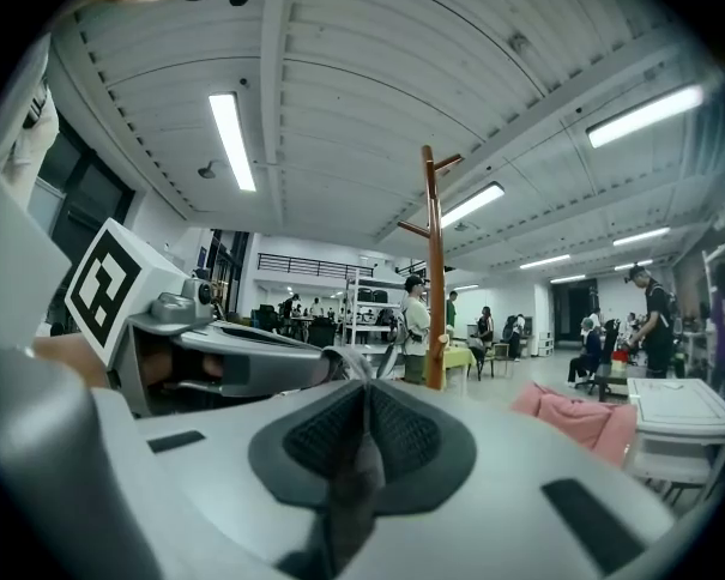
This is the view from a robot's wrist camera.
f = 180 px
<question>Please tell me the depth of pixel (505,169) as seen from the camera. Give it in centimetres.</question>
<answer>Close to 144.7 centimetres.</answer>
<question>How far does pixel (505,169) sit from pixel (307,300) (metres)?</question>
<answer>The distance is about 4.718 metres.</answer>
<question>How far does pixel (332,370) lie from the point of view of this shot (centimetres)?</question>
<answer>It's about 12.1 centimetres away.</answer>
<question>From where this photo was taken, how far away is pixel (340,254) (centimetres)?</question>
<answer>It's about 478.9 centimetres away.</answer>
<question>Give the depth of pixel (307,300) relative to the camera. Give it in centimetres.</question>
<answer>470.3 centimetres from the camera.</answer>
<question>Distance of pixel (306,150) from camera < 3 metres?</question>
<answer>Yes</answer>
